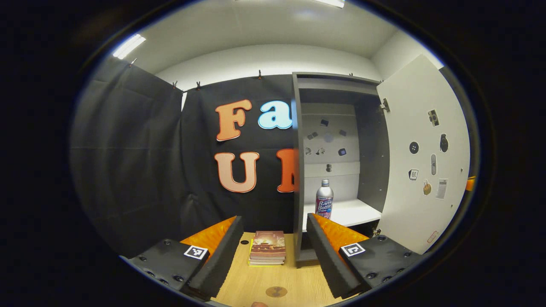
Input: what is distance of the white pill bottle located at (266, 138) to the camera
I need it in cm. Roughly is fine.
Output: White pill bottle not found.
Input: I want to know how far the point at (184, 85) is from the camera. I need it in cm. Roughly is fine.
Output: 101 centimeters.
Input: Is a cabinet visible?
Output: Yes.
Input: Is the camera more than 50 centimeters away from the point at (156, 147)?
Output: Yes.
